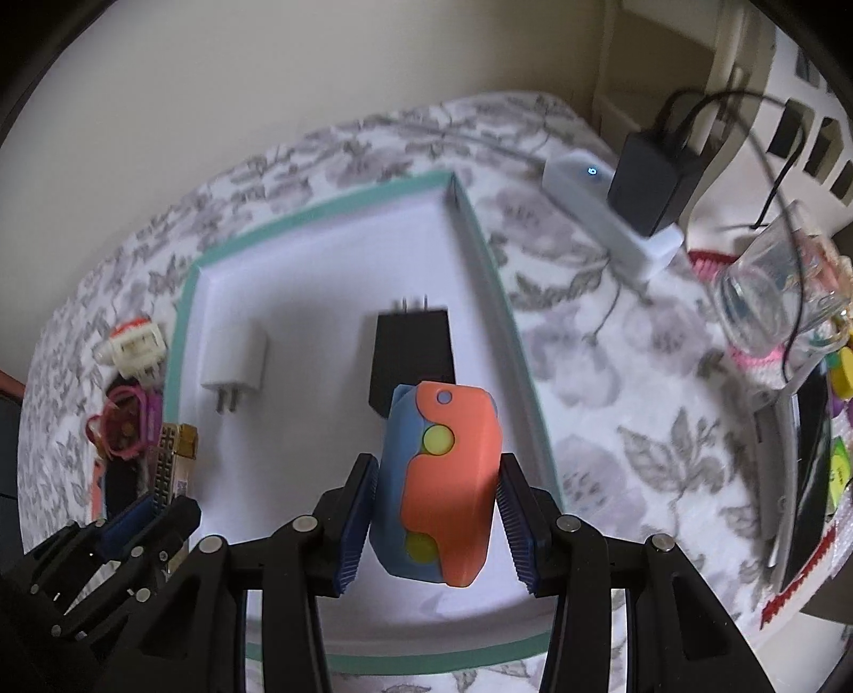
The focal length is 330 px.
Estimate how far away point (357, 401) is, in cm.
18.4
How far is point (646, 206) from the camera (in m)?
0.15
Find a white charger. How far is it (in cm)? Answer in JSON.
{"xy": [232, 367], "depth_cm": 17.4}
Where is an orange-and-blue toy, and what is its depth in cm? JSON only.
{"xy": [431, 528], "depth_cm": 9.7}
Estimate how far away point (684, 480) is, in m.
0.14
